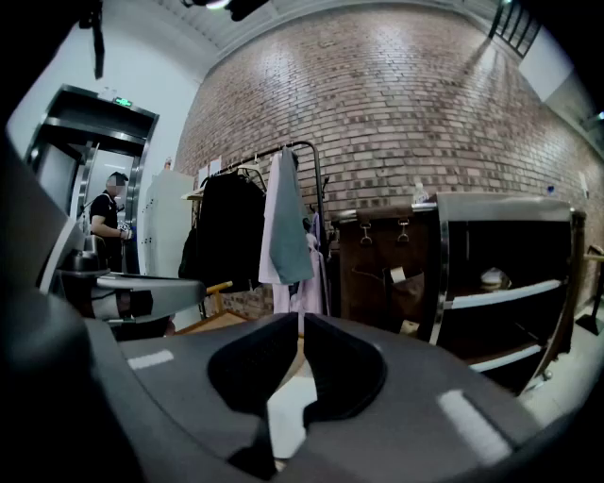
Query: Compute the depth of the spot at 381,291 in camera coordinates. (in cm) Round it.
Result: I'd estimate 35cm.
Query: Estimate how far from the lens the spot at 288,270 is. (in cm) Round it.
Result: Around 44cm.
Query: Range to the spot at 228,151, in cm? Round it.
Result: Its depth is about 119cm.
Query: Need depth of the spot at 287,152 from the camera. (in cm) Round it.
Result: Maybe 48cm.
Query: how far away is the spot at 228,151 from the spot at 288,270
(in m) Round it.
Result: Roughly 1.42m in a straight line.
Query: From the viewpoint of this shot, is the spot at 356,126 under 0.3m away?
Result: No
